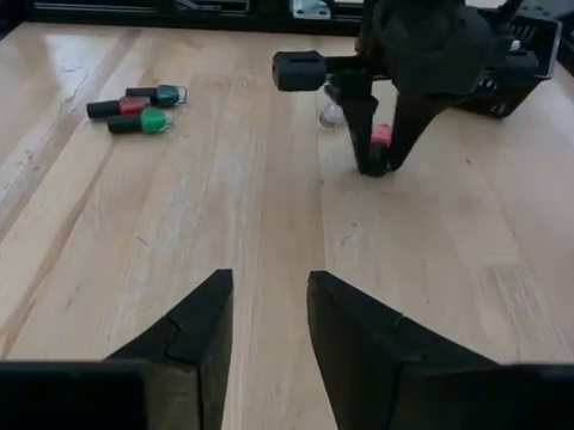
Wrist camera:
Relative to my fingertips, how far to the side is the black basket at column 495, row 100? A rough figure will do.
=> That's 243 mm right.
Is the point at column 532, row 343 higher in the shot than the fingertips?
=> No.
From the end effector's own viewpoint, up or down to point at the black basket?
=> Up, in its own frame.
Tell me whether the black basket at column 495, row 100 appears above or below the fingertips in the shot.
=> The black basket at column 495, row 100 appears above the fingertips in the shot.
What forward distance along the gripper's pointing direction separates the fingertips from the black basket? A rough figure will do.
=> Estimated 291 mm.
